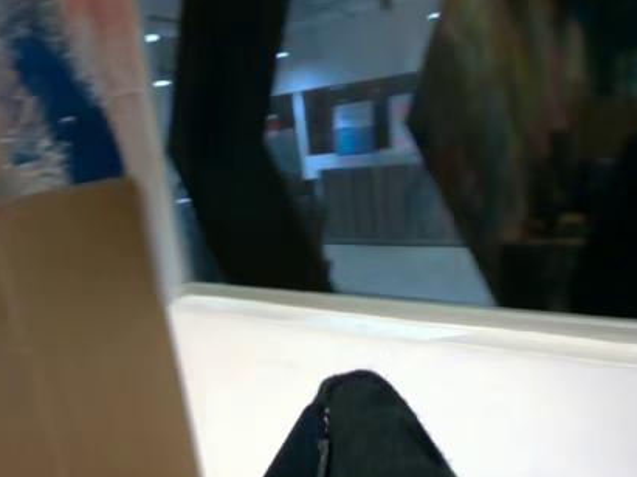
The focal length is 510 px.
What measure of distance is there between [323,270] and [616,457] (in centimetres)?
39.5

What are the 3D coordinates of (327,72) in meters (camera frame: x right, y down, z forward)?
(0.012, -0.203, 0.619)

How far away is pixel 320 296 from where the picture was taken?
0.69 m

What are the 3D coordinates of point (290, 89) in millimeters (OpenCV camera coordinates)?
(-35, -192, 654)

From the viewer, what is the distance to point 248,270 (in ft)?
2.51

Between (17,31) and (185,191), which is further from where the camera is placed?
(185,191)

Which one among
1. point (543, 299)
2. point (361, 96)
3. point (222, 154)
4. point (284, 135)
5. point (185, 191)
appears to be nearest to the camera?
point (543, 299)

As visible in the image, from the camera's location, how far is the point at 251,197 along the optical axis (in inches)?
28.72

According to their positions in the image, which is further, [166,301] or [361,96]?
[166,301]

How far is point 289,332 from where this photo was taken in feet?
2.26

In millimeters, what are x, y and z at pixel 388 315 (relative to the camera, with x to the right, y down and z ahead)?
(86, 95, 617)

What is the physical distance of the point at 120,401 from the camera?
0.74 metres

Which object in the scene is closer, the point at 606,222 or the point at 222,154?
the point at 606,222

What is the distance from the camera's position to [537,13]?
479mm

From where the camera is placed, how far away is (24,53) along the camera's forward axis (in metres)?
0.64

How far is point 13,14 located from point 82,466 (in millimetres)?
596

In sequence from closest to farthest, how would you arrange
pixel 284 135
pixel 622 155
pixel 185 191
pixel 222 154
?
pixel 622 155 < pixel 284 135 < pixel 222 154 < pixel 185 191

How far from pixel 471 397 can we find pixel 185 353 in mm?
473

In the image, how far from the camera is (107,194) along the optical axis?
28.73 inches

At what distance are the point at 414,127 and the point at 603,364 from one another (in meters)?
0.32

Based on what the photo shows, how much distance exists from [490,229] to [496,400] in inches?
7.37

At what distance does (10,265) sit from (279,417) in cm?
40.9

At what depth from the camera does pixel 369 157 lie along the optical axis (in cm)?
61.2
